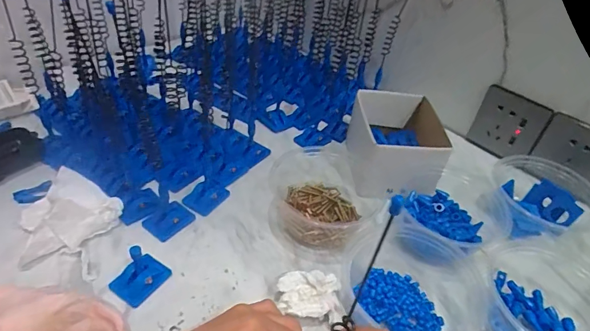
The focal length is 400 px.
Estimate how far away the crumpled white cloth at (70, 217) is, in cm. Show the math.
Opposite edges: (65, 167), (23, 270)
Actual span: about 10.8 cm
Span in the image = sqrt((65 - 23)^2 + (270 - 167)^2) = 111 px
Depth = focal length * actual span / span in the image = 400 * 10.8 / 111 = 38.9 cm
